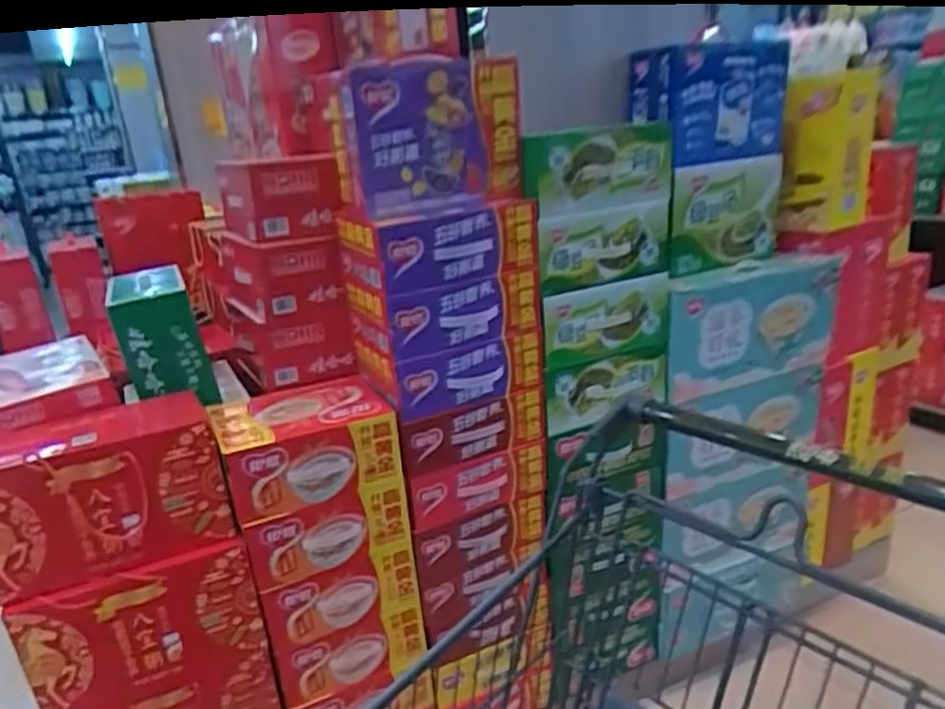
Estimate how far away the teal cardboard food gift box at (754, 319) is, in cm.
143.1
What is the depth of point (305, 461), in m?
1.139
